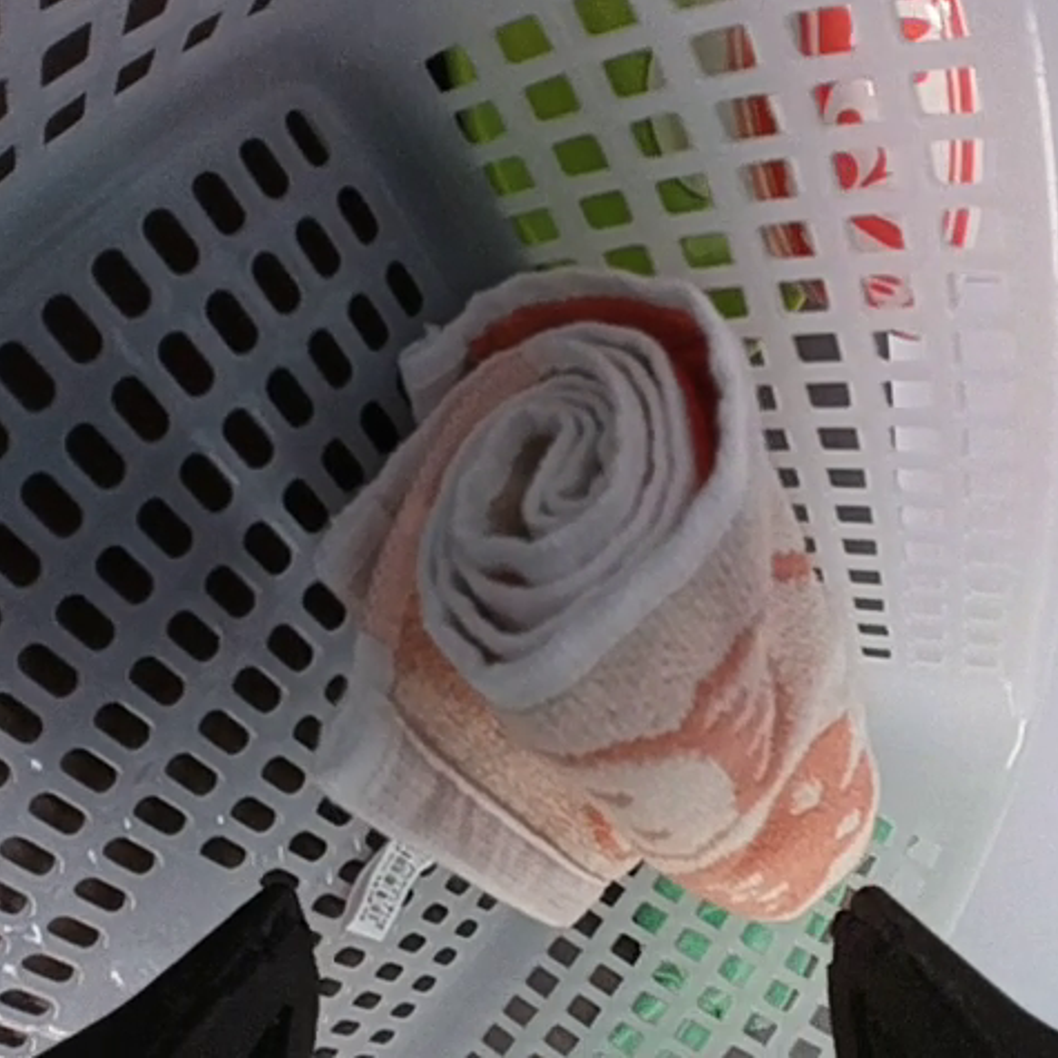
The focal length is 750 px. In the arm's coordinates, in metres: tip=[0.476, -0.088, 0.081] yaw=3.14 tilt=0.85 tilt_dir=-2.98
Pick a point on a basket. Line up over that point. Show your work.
Basket: pixel (103, 435)
Going straight down, the gripper lands at: (446, 848)
Gap right in the image ≈ -0.031 m
Gap up in the image ≈ 0.066 m
Image right, in the arm's axes = (cos(yaw), sin(yaw)) = (cos(3.14), sin(3.14)) = (-1.000, 0.002)
Image up, in the arm's axes = (-sin(yaw), cos(yaw)) = (-0.002, -1.000)
Move = gap right · image right + gap up · image up = -0.031 · (-1.000, 0.002) + 0.066 · (-0.002, -1.000) = (0.031, -0.066) m
New position = tip + move = (0.476, -0.088) + (0.031, -0.066) = (0.507, -0.154) m
Distance to move = √(0.031² + (-0.066)²) = 0.073 m
Lined up before the move (within 0.02 m)? 0.073 ≥ 0.02, so no
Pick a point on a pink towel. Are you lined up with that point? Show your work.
Pink towel: pixel (593, 635)
Going straight down, the gripper lands at: (446, 848)
Gap right in the image ≈ 0.008 m
Gap up in the image ≈ 0.042 m
Image right, in the arm's axes = (cos(yaw), sin(yaw)) = (cos(3.14), sin(3.14)) = (-1.000, 0.002)
Image up, in the arm's axes = (-sin(yaw), cos(yaw)) = (-0.002, -1.000)
Move = gap right · image right + gap up · image up = 0.008 · (-1.000, 0.002) + 0.042 · (-0.002, -1.000) = (-0.008, -0.042) m
New position = tip + move = (0.476, -0.088) + (-0.008, -0.042) = (0.468, -0.130) m
Distance to move = √((-0.008)² + (-0.042)²) = 0.043 m
Lined up (within 0.02 m)? 0.043 ≥ 0.02, so no
